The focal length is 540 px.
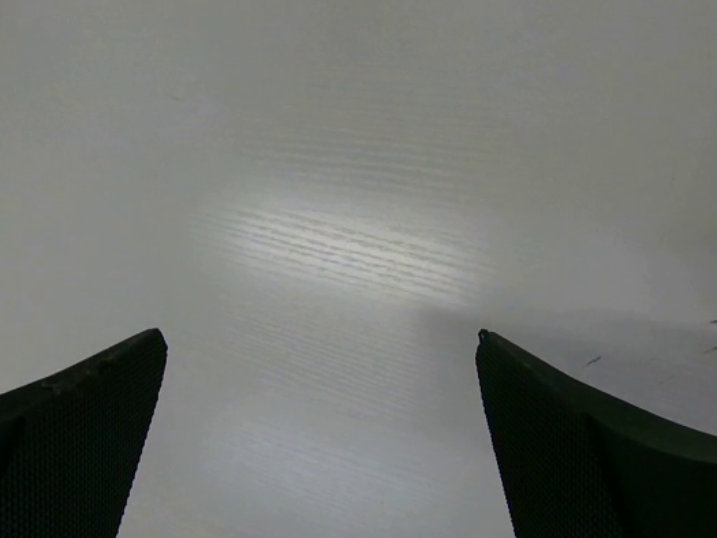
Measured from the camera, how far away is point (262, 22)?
32.9 centimetres

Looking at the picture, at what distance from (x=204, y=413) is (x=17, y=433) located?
10.78 inches

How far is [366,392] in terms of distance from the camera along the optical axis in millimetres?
306

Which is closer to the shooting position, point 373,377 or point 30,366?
point 373,377

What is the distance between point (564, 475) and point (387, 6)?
0.917 ft

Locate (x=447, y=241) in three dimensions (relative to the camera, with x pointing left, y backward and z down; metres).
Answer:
(-0.047, -0.291, -0.015)

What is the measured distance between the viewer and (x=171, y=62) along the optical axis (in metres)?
0.351

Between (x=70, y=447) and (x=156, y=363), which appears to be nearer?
(x=70, y=447)

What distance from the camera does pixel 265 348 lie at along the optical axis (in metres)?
0.327

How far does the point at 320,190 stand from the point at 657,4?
19.2cm

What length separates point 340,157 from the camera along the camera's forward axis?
1.022ft

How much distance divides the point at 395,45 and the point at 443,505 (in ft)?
0.839

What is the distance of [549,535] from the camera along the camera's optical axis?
0.326 ft

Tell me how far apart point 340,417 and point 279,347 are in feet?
0.182

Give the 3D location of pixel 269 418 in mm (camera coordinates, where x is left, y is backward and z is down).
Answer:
(55, -326, 92)

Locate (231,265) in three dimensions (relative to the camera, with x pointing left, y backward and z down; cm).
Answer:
(8.0, -33.5, -0.2)

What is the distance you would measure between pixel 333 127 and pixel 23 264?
0.266 meters

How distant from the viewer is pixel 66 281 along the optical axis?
381mm

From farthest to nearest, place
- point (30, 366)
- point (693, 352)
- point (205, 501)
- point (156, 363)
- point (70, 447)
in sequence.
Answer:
point (30, 366)
point (205, 501)
point (693, 352)
point (156, 363)
point (70, 447)

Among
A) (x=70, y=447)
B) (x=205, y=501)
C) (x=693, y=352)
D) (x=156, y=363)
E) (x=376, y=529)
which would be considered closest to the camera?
(x=70, y=447)

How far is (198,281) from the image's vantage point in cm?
34.3

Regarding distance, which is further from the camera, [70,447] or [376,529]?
[376,529]

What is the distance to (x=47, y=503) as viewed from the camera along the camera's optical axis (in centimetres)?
8.9
